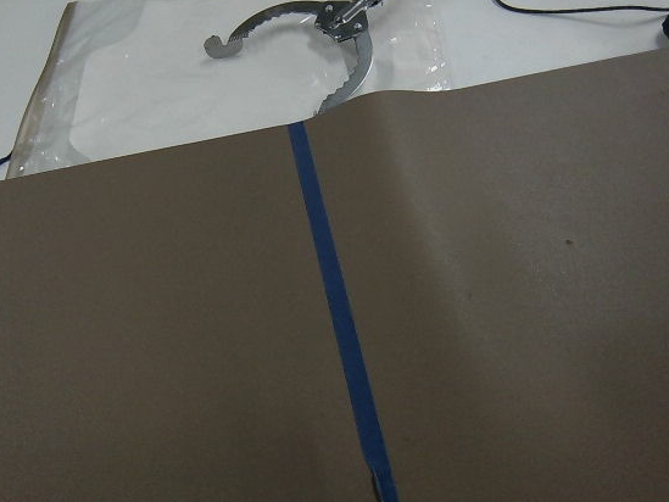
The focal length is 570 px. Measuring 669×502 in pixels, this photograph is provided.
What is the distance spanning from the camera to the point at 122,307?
288mm

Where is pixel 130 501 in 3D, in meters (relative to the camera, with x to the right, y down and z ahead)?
(-0.088, 0.108, 0.242)

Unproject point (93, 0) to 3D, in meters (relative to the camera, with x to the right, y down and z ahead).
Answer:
(-0.249, -0.259, 0.575)

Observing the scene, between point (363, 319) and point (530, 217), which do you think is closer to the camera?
point (363, 319)

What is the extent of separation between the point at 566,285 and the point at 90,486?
0.239 meters

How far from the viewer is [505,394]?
256mm

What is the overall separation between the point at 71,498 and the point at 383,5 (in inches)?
19.05

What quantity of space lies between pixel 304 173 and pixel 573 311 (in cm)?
15.8

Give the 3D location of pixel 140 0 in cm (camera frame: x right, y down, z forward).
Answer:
(-19.7, -25.4, 56.7)

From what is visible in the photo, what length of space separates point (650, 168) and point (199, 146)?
25.5 cm

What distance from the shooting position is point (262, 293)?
28.8 centimetres

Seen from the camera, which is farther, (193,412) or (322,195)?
(322,195)

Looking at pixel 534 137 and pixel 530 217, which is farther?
pixel 534 137

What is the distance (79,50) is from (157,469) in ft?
1.434

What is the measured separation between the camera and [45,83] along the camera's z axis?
1.681ft

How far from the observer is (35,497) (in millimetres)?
245

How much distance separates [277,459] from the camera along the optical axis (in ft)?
0.810

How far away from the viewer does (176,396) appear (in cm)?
26.4

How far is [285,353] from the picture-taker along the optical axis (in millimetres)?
271

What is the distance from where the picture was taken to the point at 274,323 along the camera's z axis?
0.279 metres

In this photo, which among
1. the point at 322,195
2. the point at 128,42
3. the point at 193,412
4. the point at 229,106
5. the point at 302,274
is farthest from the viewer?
the point at 128,42

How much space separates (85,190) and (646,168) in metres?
0.316

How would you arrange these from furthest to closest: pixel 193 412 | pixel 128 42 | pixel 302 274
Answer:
pixel 128 42 > pixel 302 274 > pixel 193 412
